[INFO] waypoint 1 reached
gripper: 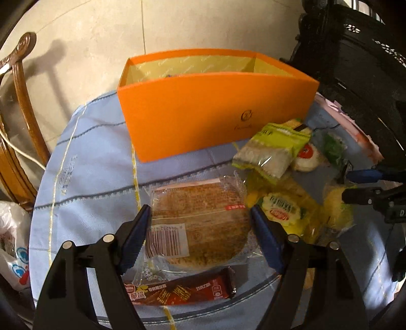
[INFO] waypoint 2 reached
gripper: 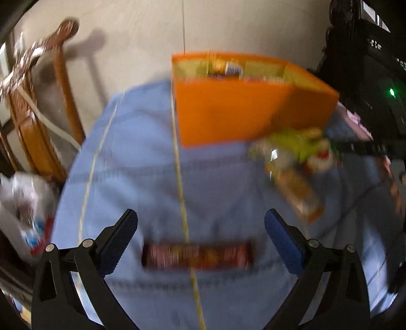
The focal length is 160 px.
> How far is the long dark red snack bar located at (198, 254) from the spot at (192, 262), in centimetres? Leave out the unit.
1.2
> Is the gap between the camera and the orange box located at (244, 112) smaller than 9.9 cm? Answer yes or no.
No.
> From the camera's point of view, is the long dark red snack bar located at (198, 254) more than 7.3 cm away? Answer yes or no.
Yes.
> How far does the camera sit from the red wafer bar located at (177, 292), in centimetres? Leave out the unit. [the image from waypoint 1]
10.6
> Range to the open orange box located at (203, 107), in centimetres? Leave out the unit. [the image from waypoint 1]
17.7
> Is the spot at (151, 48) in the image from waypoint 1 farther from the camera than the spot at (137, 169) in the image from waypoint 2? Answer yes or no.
Yes.
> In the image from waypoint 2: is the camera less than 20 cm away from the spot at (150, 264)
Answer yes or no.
Yes.
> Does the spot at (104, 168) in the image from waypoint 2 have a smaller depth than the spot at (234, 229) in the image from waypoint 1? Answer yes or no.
No.
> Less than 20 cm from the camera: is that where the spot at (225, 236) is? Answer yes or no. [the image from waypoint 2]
Yes.
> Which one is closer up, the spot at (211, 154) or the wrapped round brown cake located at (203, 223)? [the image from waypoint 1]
wrapped round brown cake located at (203, 223)
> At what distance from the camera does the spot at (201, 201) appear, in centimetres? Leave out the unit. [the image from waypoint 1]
11.3
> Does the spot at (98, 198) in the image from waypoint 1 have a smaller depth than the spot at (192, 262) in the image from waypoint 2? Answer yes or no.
No.
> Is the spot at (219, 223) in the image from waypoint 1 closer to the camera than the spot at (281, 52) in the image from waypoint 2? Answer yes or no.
Yes.
